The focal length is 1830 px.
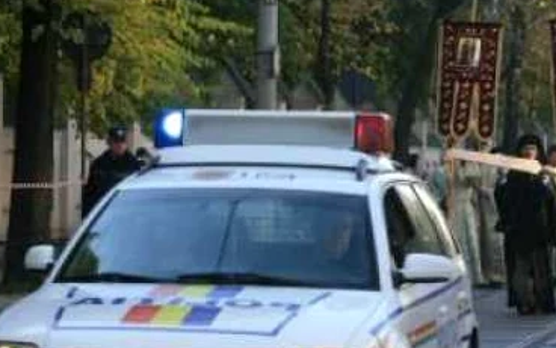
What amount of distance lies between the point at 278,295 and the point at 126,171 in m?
8.93

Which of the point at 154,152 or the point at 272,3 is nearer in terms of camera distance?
the point at 154,152

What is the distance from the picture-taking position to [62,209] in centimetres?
3531

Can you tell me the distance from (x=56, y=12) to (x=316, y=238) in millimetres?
13878

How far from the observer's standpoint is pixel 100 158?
17.0m

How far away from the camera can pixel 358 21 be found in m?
33.5

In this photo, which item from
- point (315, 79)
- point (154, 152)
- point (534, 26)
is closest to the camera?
point (154, 152)

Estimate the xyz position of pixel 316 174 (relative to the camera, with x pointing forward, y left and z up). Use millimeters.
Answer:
(8955, -189, -4)

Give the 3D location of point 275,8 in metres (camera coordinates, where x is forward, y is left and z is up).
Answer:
(22.89, 0.03, 2.06)

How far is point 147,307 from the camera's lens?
7715 millimetres

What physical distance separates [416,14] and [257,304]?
2423cm

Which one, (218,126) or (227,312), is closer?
(227,312)

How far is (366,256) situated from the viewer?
27.7ft

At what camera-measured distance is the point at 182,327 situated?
7451 mm

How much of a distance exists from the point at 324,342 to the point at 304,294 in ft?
1.94

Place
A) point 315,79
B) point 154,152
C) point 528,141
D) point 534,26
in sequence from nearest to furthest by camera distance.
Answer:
point 154,152
point 528,141
point 315,79
point 534,26

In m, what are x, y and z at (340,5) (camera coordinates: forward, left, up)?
(32.62, -1.12, 2.99)

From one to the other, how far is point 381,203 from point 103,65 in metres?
16.5

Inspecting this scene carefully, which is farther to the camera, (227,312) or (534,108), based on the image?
(534,108)

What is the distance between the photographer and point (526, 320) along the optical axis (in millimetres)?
19739

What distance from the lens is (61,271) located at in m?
8.58

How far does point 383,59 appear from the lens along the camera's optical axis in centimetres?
3460

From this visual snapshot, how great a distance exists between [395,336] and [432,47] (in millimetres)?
23535
